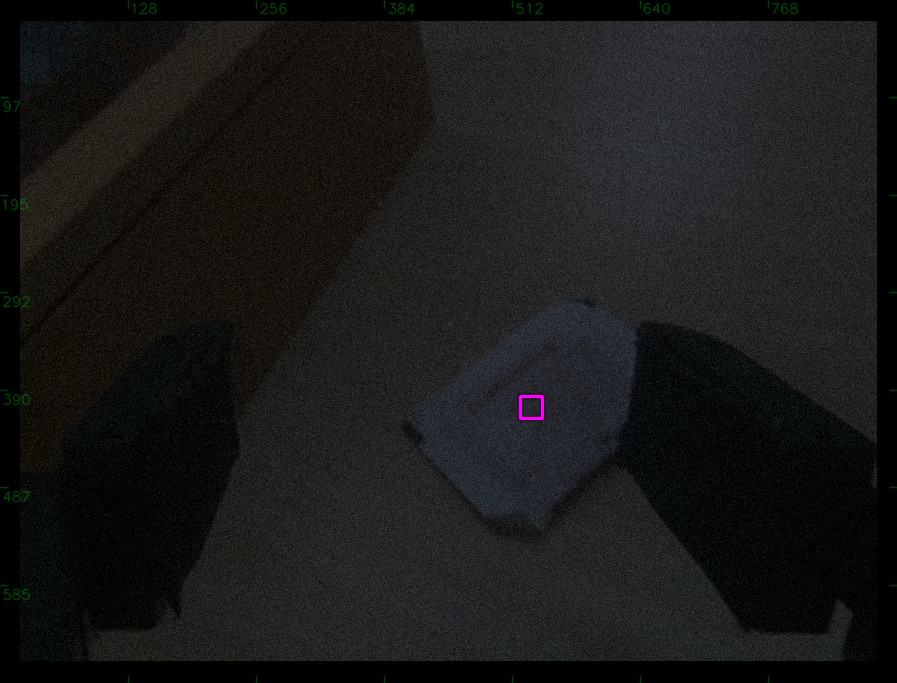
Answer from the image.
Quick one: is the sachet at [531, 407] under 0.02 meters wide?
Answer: no
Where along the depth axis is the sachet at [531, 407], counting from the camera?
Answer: roughly 0.175 meters
